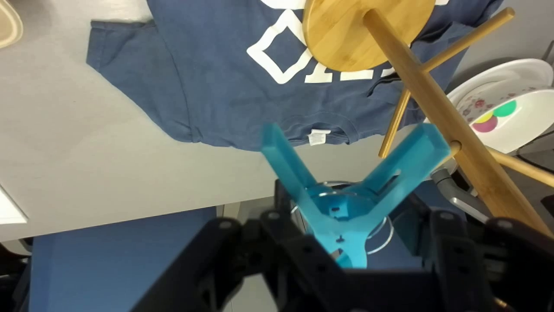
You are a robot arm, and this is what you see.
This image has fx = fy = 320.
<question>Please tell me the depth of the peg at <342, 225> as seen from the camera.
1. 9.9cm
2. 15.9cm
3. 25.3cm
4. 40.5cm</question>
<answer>2</answer>
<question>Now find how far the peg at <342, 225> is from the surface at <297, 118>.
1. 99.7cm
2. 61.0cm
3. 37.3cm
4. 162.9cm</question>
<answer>3</answer>
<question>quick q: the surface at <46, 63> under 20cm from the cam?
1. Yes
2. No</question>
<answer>2</answer>
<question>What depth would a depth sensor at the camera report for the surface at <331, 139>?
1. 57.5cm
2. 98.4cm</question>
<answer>1</answer>
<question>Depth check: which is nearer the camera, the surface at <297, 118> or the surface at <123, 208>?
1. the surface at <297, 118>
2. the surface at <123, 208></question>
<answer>1</answer>
